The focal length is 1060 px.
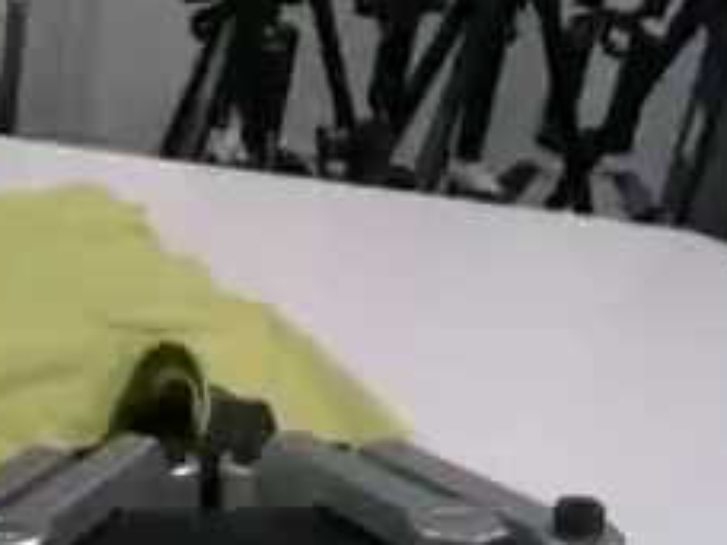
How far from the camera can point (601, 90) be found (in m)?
1.439

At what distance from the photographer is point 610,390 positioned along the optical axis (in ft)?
1.408

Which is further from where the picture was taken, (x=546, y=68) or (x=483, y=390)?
(x=546, y=68)

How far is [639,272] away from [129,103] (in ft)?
3.586

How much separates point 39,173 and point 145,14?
1.032m

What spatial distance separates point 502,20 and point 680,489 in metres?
0.906

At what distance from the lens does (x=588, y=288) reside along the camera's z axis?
1.777ft

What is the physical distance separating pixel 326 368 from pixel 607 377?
0.124m

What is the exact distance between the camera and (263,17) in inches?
39.99

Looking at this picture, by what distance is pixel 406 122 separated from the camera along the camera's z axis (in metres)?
1.209

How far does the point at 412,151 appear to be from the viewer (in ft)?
4.060

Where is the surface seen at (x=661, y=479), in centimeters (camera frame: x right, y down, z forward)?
(9.4, 6.6, 37.0)

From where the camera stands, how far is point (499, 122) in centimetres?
134.9

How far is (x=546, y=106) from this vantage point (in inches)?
53.02

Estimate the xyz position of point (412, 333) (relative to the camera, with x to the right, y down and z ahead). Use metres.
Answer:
(0.018, 0.024, 0.441)

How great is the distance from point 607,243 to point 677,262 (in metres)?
0.038

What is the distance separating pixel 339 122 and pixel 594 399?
0.819m

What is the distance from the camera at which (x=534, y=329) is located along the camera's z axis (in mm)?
470

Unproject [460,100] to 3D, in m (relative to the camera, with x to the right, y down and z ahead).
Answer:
(0.104, -0.193, 1.206)
